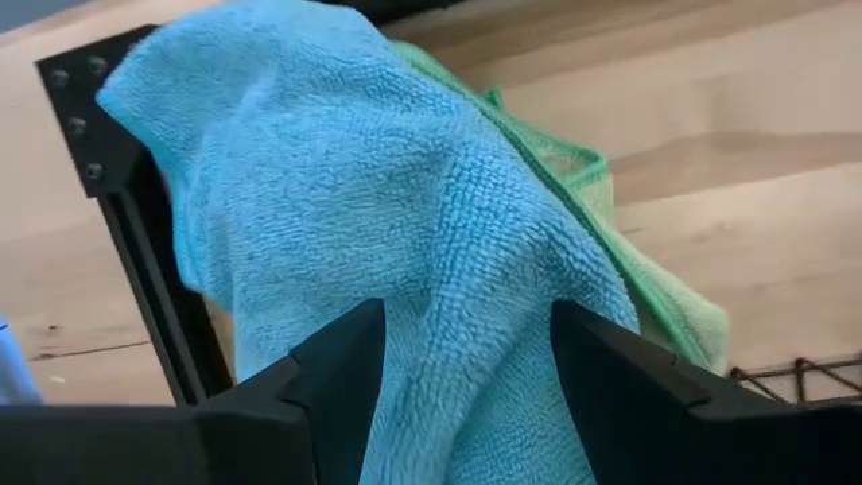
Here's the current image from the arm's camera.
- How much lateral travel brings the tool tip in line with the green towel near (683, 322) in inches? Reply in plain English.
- Seen from the wrist camera, the green towel near (683, 322) is offset from the fingertips by 2.6 in to the right.
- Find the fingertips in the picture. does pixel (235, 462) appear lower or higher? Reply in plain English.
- In the picture, pixel (235, 462) appears lower than the fingertips.
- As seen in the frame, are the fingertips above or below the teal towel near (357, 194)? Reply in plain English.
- In the frame, the fingertips are below the teal towel near (357, 194).
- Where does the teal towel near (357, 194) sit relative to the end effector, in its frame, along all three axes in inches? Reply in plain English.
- Using the gripper's own axes, the move from the fingertips to the teal towel near (357, 194) is 1.3 in to the left, 1.0 in up and 1.1 in forward.
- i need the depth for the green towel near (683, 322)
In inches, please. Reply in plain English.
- The scene depth at the green towel near (683, 322) is 5.1 in.
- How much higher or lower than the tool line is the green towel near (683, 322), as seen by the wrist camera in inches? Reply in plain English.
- In the end effector frame, the vertical misalignment between the approach axis and the green towel near (683, 322) is 0.4 in down.
